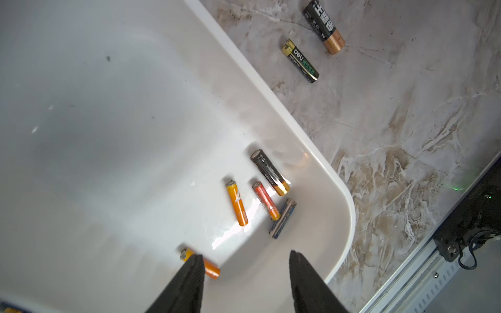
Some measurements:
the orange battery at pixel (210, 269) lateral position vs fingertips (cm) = 3.8 to the left
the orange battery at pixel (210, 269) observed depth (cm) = 17.8
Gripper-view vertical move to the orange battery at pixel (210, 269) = down
